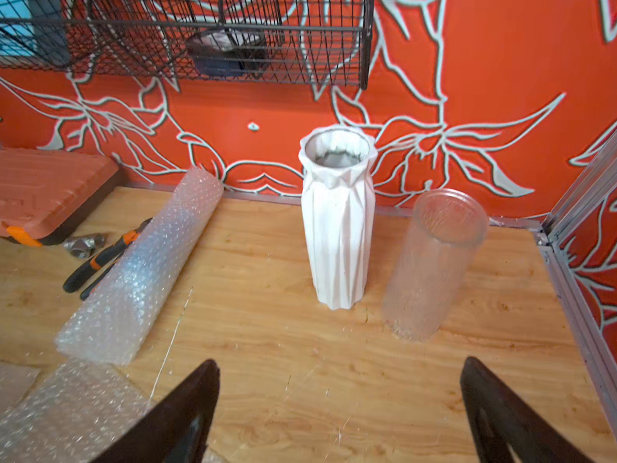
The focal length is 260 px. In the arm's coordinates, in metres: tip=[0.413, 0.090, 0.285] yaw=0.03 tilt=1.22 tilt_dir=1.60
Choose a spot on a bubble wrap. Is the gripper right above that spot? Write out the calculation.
Bubble wrap: pixel (103, 335)
Going straight down, the gripper lands at: (341, 452)
Offset right in the picture ≈ -0.289 m
Offset up in the picture ≈ 0.098 m
Picture right, in the arm's axes = (cos(yaw), sin(yaw)) = (cos(0.03), sin(0.03)) = (1.000, 0.030)
Picture up, in the arm's axes = (-sin(yaw), cos(yaw)) = (-0.030, 1.000)
Move = offset right · picture right + offset up · picture up = -0.289 · (1.000, 0.030) + 0.098 · (-0.030, 1.000) = (-0.292, 0.089) m
Target = tip + move = (0.413, 0.090) + (-0.292, 0.089) = (0.121, 0.179) m
Distance to move = √((-0.292)² + 0.089²) = 0.305 m
Lined up (within 0.02 m)? 0.305 ≥ 0.02, so no
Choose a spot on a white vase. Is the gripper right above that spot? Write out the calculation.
White vase: pixel (337, 149)
Going straight down, the gripper lands at: (341, 452)
Offset right in the picture ≈ -0.005 m
Offset up in the picture ≈ 0.208 m
Picture right, in the arm's axes = (cos(yaw), sin(yaw)) = (cos(0.03), sin(0.03)) = (1.000, 0.030)
Picture up, in the arm's axes = (-sin(yaw), cos(yaw)) = (-0.030, 1.000)
Move = offset right · picture right + offset up · picture up = -0.005 · (1.000, 0.030) + 0.208 · (-0.030, 1.000) = (-0.011, 0.208) m
Target = tip + move = (0.413, 0.090) + (-0.011, 0.208) = (0.402, 0.298) m
Distance to move = √((-0.011)² + 0.208²) = 0.208 m
Lined up (within 0.02 m)? 0.208 ≥ 0.02, so no
